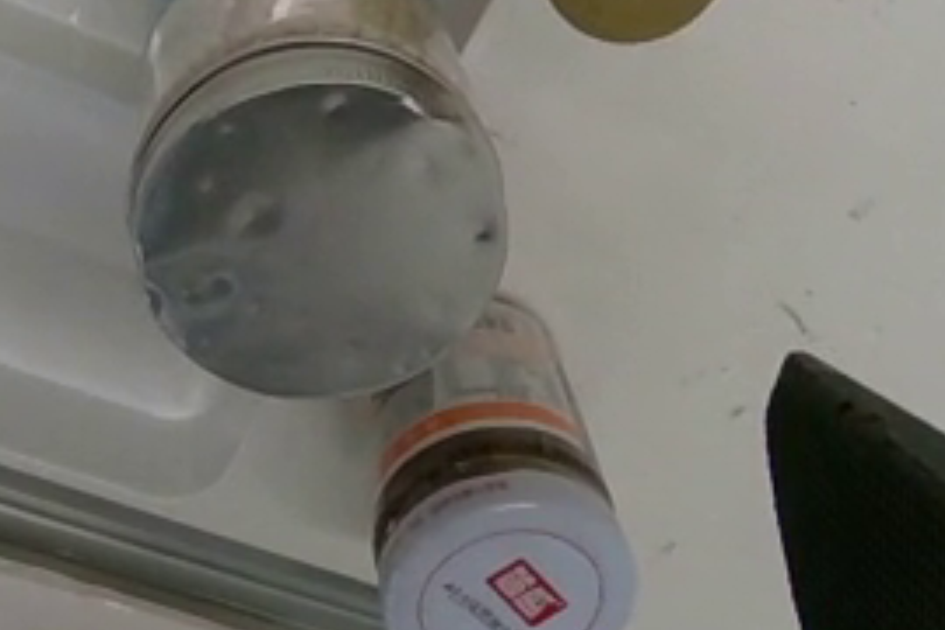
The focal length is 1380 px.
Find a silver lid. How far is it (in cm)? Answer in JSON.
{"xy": [316, 190], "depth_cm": 19.9}
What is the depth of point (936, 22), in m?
0.372
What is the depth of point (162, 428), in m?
0.396
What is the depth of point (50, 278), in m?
0.373
